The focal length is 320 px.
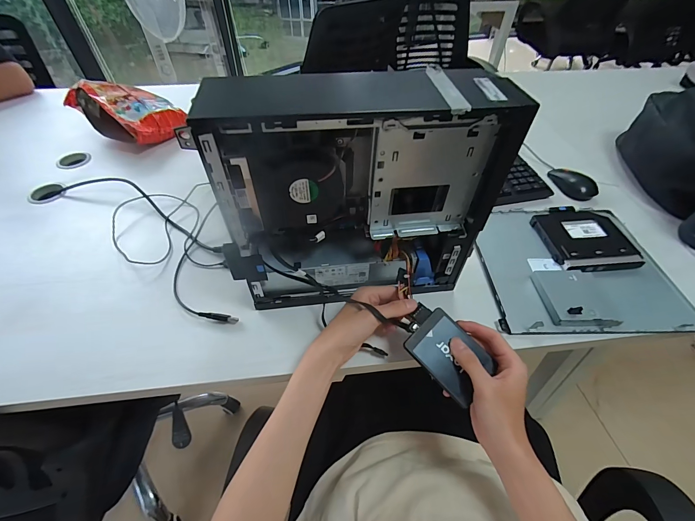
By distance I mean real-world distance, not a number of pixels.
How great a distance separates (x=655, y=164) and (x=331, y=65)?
1.054 meters

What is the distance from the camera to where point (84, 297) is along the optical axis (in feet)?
1.635

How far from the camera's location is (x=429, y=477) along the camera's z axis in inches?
16.40

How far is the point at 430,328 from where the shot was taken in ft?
1.298

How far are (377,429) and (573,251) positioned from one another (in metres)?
0.454

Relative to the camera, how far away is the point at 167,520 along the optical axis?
854 mm

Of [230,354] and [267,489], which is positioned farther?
[230,354]

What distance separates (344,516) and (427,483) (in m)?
0.115

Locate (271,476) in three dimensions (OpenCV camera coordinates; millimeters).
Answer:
(-81, 229, 339)

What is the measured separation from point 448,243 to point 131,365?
46.5 cm

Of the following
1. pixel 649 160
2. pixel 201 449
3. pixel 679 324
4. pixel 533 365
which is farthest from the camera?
pixel 201 449

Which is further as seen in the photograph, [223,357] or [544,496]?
[223,357]

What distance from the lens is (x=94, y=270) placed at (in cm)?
53.5

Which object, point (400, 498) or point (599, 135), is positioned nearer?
point (400, 498)

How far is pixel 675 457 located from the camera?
0.994m

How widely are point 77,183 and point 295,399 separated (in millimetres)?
702

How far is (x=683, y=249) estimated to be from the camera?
584mm

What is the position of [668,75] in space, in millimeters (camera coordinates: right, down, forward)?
(1210, -699, 1213)

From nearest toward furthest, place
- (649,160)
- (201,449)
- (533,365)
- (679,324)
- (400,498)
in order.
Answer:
(400,498) < (679,324) < (649,160) < (533,365) < (201,449)

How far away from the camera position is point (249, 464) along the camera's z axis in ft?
1.124

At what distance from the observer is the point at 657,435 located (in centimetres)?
102.5

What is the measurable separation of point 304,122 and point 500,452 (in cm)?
38.9

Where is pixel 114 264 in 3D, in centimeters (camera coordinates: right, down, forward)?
(-39.3, 0.7, 54.2)
